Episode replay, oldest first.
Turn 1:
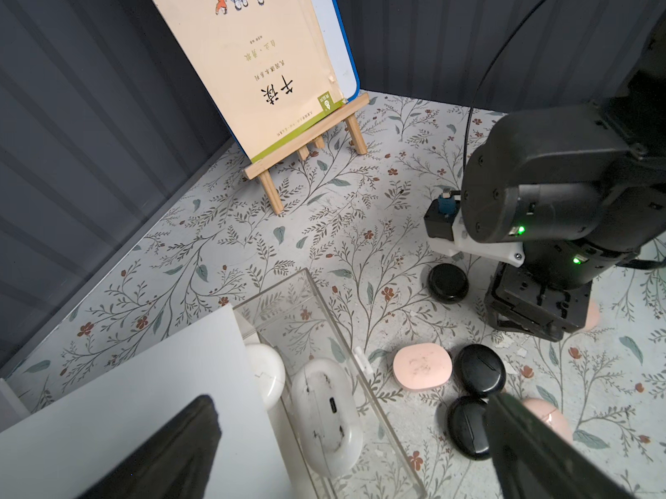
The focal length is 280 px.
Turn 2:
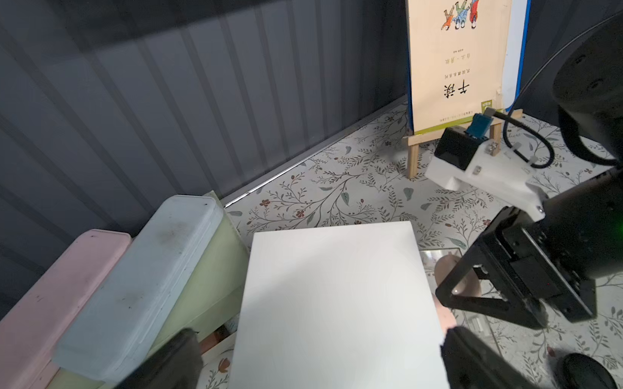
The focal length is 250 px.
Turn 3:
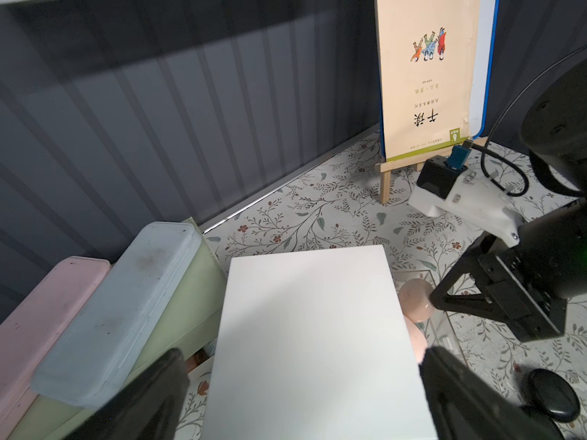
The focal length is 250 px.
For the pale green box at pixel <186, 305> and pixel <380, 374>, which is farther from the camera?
pale green box at pixel <186, 305>
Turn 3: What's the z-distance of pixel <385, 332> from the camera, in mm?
207
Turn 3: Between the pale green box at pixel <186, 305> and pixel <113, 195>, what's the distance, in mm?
232
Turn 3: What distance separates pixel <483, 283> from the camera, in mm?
201
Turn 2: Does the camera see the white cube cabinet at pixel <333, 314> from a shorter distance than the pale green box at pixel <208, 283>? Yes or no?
Yes.
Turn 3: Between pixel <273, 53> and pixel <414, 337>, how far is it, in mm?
460
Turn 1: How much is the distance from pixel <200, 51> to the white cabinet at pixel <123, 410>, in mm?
325
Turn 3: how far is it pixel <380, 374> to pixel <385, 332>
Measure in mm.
31
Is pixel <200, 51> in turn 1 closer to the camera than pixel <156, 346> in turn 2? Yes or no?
No.
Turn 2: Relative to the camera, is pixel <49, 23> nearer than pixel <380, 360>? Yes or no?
No.
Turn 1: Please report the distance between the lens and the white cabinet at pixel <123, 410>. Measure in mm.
177
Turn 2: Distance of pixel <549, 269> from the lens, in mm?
158
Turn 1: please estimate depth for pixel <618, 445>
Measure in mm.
236
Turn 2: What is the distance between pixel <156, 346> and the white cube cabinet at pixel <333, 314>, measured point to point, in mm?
190
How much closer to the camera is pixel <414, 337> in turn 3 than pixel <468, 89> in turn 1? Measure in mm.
292
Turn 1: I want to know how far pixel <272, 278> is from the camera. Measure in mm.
384
